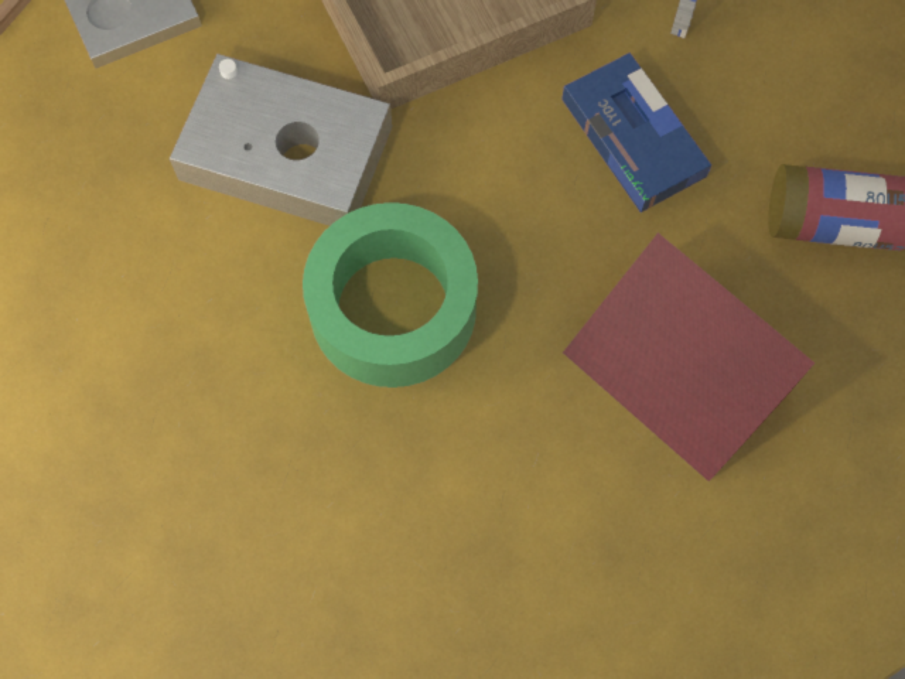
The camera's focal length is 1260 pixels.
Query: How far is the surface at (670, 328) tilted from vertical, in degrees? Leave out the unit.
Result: 54
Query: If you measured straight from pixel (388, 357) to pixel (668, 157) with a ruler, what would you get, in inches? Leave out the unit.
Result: 10.0
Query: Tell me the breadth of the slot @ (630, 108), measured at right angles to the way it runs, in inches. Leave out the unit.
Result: 0.6
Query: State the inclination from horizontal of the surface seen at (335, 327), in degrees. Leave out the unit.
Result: 0
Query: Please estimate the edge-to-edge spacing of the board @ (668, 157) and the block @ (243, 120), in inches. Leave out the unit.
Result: 5.0
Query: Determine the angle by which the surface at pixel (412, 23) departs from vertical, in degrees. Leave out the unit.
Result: 90
